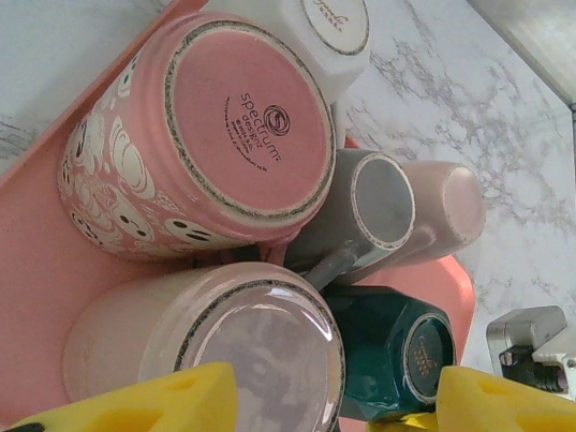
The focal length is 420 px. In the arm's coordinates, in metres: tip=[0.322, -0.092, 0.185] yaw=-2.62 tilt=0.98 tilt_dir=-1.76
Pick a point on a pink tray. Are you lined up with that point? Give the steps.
Pink tray: pixel (30, 268)
Spot straight below the gripper: (111, 348)
Gap right in the image: about -0.039 m
Gap up in the image: about 0.038 m
Image right, in the arm's axes = (cos(yaw), sin(yaw)) = (cos(-2.62), sin(-2.62)) = (-0.867, -0.498)
Image up, in the arm's axes = (-sin(yaw), cos(yaw)) = (0.498, -0.867)
Move = gap right * image right + gap up * image up = -0.039 * (-0.867, -0.498) + 0.038 * (0.498, -0.867) = (0.053, -0.014) m
New position = tip + move = (0.322, -0.092) + (0.053, -0.014) = (0.375, -0.106) m
Length of the move = sqrt(0.053^2 + (-0.014)^2) = 0.055 m
Lined up (within 0.02 m)? 0.055 >= 0.02, so no
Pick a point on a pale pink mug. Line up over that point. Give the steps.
Pale pink mug: pixel (250, 365)
Spot straight below the gripper: (111, 348)
Gap right in the image: about 0.013 m
Gap up in the image: about -0.001 m
Image right, in the arm's axes = (cos(yaw), sin(yaw)) = (cos(-2.62), sin(-2.62)) = (-0.867, -0.498)
Image up, in the arm's axes = (-sin(yaw), cos(yaw)) = (0.498, -0.867)
Move = gap right * image right + gap up * image up = 0.013 * (-0.867, -0.498) + (-0.001) * (0.498, -0.867) = (-0.012, -0.006) m
New position = tip + move = (0.322, -0.092) + (-0.012, -0.006) = (0.310, -0.098) m
Length of the move = sqrt((-0.012)^2 + (-0.006)^2) = 0.013 m
Lined up before moving (within 0.02 m)? 0.013 < 0.02, so yes
